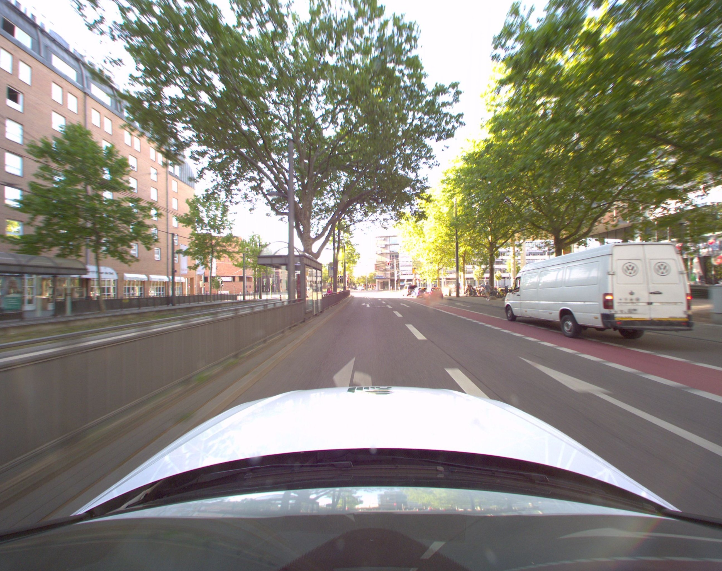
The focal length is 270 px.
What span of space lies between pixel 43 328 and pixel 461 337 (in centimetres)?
1701

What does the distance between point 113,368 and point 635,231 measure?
101 feet

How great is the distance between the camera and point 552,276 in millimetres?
8977

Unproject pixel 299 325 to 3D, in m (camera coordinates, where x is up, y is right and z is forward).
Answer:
(-1.47, -2.39, 9.74)

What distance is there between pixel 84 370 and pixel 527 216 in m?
24.7

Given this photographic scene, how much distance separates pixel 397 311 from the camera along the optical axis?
680 inches

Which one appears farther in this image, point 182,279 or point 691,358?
point 182,279

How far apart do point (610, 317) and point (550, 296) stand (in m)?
2.39

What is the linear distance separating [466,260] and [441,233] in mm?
13508

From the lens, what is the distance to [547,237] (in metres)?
27.1

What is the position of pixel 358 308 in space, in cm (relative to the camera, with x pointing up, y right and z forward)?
(-175, -52, 1935)

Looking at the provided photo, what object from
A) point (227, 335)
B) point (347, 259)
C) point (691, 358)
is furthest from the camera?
point (347, 259)

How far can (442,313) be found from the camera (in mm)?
15447

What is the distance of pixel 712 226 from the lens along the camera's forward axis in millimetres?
16191

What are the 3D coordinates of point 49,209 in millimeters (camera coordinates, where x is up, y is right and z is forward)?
(3951, -17063, 14572)

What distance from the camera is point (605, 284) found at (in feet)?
22.2

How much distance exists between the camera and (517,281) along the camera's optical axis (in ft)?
37.9

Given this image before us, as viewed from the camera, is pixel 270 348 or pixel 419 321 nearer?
pixel 270 348

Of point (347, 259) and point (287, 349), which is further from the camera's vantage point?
point (347, 259)

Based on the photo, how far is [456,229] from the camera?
32.5 metres

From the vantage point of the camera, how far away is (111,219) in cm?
1833

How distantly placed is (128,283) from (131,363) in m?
41.4

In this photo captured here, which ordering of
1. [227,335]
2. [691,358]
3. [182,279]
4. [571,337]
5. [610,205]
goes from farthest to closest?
[182,279]
[610,205]
[571,337]
[691,358]
[227,335]
